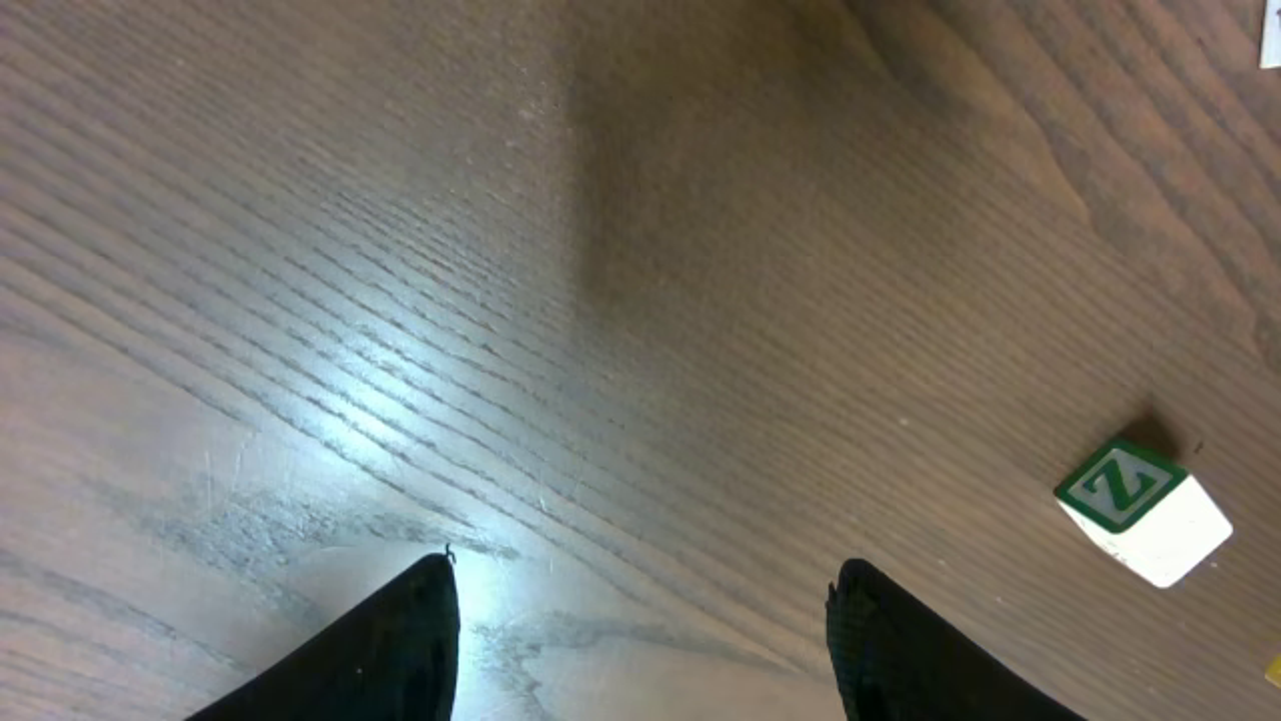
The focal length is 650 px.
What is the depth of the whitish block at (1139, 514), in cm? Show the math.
Actual span ≈ 3.4 cm
Opposite edges: (1103, 547), (1187, 473)
Apparent span = sqrt((1187 - 1103)^2 + (547 - 473)^2) = 112 px
Distance = focal length * actual span / apparent span = 650 * 3.4 / 112 = 19.7 cm
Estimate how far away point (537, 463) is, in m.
0.20
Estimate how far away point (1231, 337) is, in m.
0.22
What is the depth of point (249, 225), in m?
0.17
